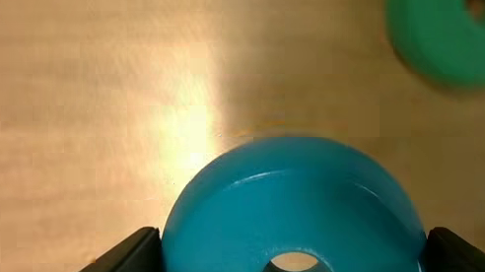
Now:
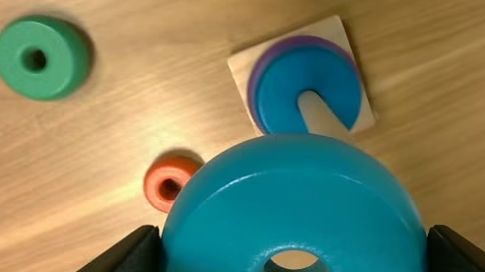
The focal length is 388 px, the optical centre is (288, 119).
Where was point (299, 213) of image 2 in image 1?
moved
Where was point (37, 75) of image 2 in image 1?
[477, 29]
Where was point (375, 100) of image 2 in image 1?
out of view
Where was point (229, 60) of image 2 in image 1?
out of view
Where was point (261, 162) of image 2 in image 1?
moved
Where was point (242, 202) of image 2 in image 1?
moved
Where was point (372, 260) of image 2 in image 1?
moved
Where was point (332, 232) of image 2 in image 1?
moved
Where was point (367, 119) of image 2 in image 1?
out of view
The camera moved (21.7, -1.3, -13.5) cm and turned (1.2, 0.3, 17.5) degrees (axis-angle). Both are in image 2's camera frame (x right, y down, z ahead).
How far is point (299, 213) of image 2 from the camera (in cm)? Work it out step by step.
In image 1: it moved, so can't triangulate
Depth by eye ≈ 8.6 cm
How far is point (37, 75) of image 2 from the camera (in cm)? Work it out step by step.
In image 1: (477, 29)
Lens distortion: small
Without the rotation = (477, 29) rotated by (-1.2, -0.3, -17.5) degrees = (439, -14)
Shift in x = 439 - 37 = 402 px
Pixels from centre = 439 - 288 = 151 px
Depth = (focal length × move right - pixels from centre × move ahead) / shift = (388 × 21.7 - 151 × (-13.5)) / 402 = (8419.6 - (-2038.5)) / 402 = 10458.1 / 402 = 26.0 cm
